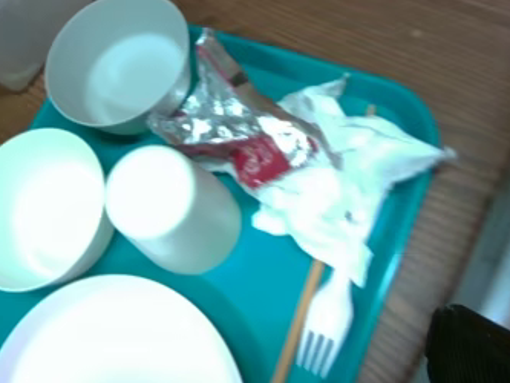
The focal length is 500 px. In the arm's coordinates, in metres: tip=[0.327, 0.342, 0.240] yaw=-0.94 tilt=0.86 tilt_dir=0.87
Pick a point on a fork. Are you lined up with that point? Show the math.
Fork: at (323, 319)
Where the gripper would land if lowered vertically: (301, 349)
Offset right in the picture: about 0.015 m
Offset up in the picture: about 0.017 m
Picture right, in the arm's axes = (cos(yaw), sin(yaw)) = (cos(-0.94), sin(-0.94)) = (0.590, -0.808)
Picture up, in the arm's axes = (-sin(yaw), cos(yaw)) = (0.808, 0.590)
Move = offset right * picture right + offset up * picture up = 0.015 * (0.590, -0.808) + 0.017 * (0.808, 0.590) = (0.023, -0.002) m
Goal = tip + move = (0.327, 0.342) + (0.023, -0.002) = (0.350, 0.340) m
Distance to move = sqrt(0.023^2 + (-0.002)^2) = 0.023 m
Lined up (within 0.02 m)? 0.023 >= 0.02, so no
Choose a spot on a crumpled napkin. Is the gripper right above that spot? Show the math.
Crumpled napkin: at (345, 173)
Where the gripper would land if lowered vertically: (301, 349)
Offset right in the picture: about 0.038 m
Offset up in the picture: about 0.102 m
Picture right, in the arm's axes = (cos(yaw), sin(yaw)) = (cos(-0.94), sin(-0.94)) = (0.590, -0.808)
Picture up, in the arm's axes = (-sin(yaw), cos(yaw)) = (0.808, 0.590)
Move = offset right * picture right + offset up * picture up = 0.038 * (0.590, -0.808) + 0.102 * (0.808, 0.590) = (0.105, 0.029) m
Goal = tip + move = (0.327, 0.342) + (0.105, 0.029) = (0.432, 0.371) m
Distance to move = sqrt(0.105^2 + 0.029^2) = 0.109 m
Lined up (within 0.02 m)? 0.109 >= 0.02, so no
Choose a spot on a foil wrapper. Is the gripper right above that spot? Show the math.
Foil wrapper: at (236, 126)
Where the gripper would land if lowered vertically: (301, 349)
Offset right in the picture: about -0.026 m
Offset up in the picture: about 0.132 m
Picture right, in the arm's axes = (cos(yaw), sin(yaw)) = (cos(-0.94), sin(-0.94)) = (0.590, -0.808)
Picture up, in the arm's axes = (-sin(yaw), cos(yaw)) = (0.808, 0.590)
Move = offset right * picture right + offset up * picture up = -0.026 * (0.590, -0.808) + 0.132 * (0.808, 0.590) = (0.091, 0.099) m
Goal = tip + move = (0.327, 0.342) + (0.091, 0.099) = (0.418, 0.441) m
Distance to move = sqrt(0.091^2 + 0.099^2) = 0.134 m
Lined up (within 0.02 m)? 0.134 >= 0.02, so no
